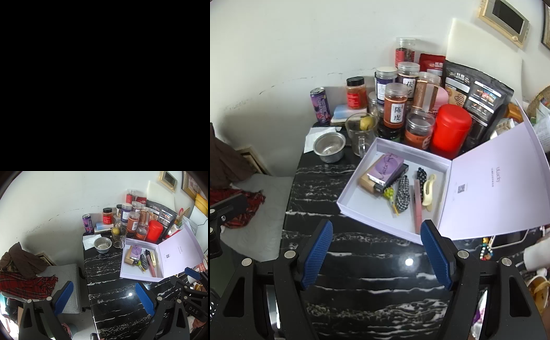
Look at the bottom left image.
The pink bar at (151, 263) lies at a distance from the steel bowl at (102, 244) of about 0.307 m.
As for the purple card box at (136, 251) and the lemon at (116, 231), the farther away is the lemon.
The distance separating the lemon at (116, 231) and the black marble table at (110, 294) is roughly 0.377 m.
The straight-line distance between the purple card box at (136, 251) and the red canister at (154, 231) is 0.194 m.
